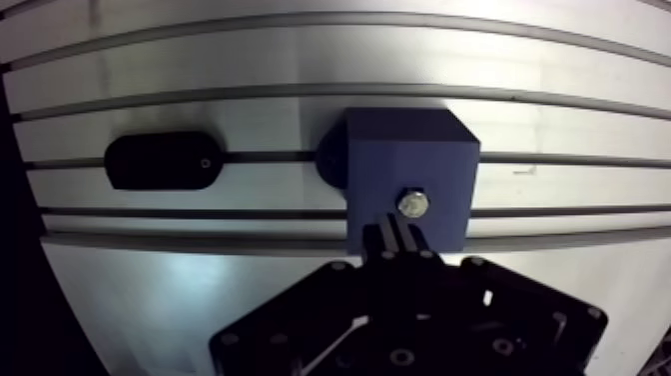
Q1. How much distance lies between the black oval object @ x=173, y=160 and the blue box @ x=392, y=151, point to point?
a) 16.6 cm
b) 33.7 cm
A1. a

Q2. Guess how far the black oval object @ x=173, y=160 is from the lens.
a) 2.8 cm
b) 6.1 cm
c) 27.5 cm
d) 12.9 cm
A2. c

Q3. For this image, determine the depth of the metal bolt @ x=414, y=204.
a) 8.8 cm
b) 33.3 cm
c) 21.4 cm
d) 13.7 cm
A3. c

